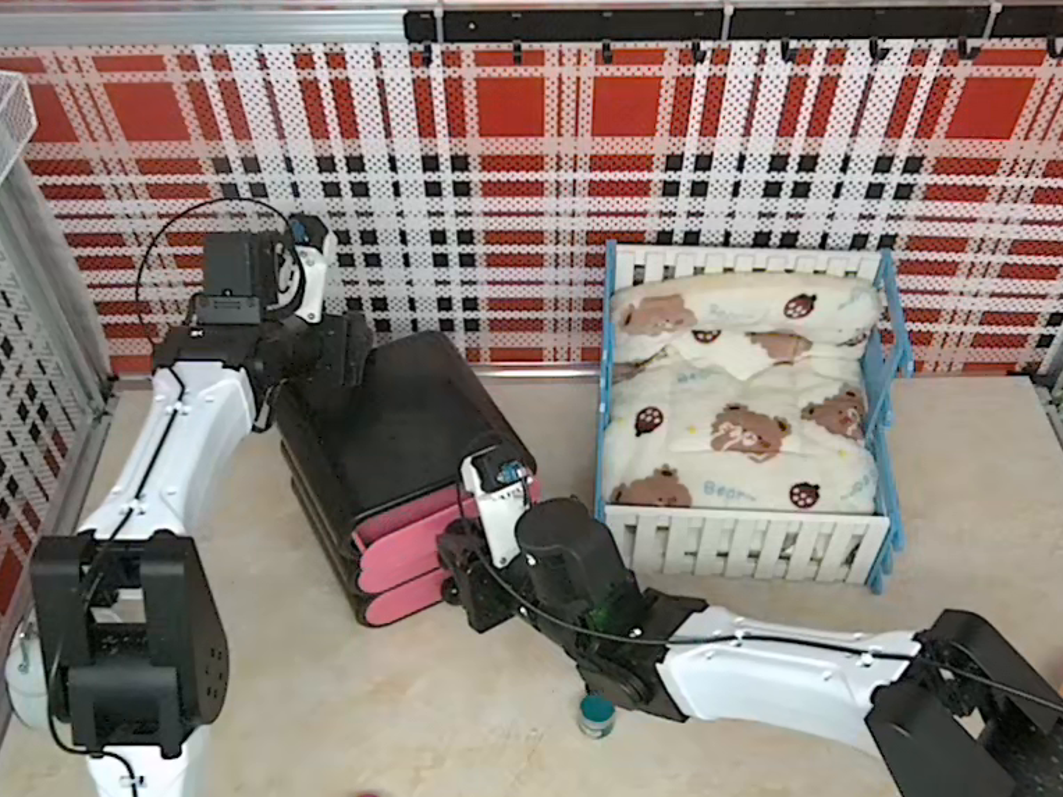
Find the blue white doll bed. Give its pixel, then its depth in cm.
(753, 399), 108.5 cm
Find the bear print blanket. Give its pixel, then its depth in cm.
(731, 388), 110.3 cm
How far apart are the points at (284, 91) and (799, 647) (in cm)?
73.6
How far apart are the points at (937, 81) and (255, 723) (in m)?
0.901
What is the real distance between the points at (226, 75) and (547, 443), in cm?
50.0
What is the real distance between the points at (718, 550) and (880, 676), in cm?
47.2
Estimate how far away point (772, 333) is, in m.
1.097
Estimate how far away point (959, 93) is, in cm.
99.8
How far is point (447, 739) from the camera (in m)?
0.947
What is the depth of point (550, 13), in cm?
90.9
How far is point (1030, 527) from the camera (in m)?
1.093
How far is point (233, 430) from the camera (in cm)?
72.2
